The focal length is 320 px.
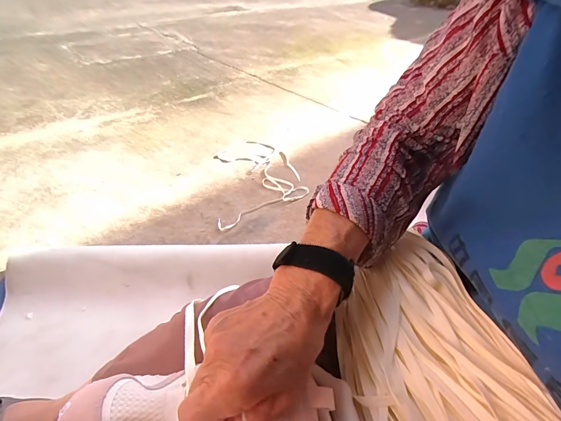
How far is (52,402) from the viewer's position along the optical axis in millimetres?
515

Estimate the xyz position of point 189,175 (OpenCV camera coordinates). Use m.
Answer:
(-0.356, -0.137, 1.258)

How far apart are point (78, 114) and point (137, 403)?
2161 millimetres

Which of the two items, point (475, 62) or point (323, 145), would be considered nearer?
point (475, 62)

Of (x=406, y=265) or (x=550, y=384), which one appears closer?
(x=550, y=384)

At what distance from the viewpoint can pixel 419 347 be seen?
0.269m

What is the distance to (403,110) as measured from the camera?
0.940ft

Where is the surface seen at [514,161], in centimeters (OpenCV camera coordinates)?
(15.6, -3.3, 21.4)

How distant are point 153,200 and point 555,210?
1154mm

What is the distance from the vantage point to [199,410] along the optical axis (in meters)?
0.197

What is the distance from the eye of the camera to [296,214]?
3.387ft

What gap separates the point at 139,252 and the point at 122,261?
0.045m

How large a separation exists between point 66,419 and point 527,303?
1.044ft

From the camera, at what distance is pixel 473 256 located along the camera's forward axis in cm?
26.1

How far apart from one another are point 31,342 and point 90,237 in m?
0.362

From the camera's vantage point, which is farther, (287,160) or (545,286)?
(287,160)

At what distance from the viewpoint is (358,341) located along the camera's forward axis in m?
0.305

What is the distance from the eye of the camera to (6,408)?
1.599ft

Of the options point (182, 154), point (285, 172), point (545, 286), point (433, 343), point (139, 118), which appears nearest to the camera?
point (545, 286)

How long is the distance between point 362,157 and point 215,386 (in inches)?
8.53

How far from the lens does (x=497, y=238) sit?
24.0cm

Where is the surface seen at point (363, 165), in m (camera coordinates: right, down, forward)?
(0.075, -0.041, 0.290)

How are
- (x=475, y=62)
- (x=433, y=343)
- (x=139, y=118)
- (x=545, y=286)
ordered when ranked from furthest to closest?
(x=139, y=118) > (x=433, y=343) > (x=475, y=62) > (x=545, y=286)
